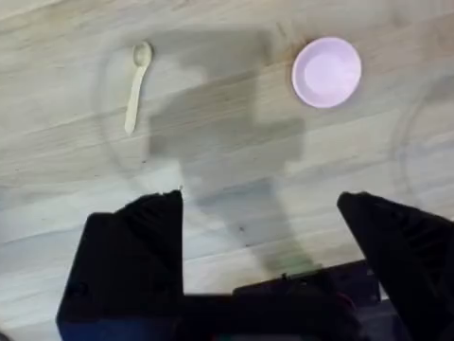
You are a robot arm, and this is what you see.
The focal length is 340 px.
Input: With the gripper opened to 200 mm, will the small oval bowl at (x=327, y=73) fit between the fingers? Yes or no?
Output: yes
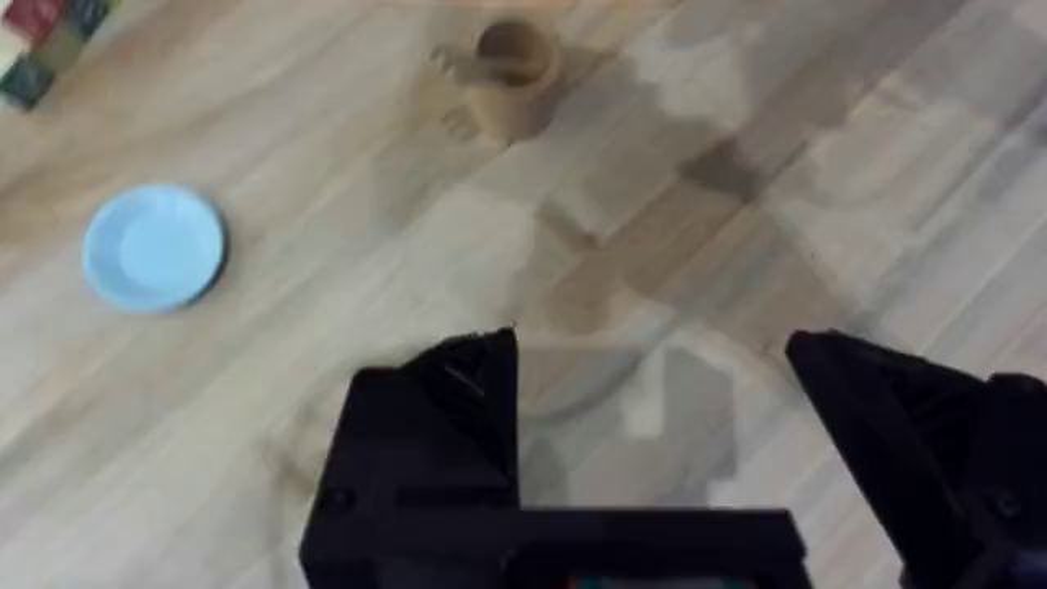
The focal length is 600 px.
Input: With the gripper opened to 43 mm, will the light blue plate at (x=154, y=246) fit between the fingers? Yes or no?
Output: no
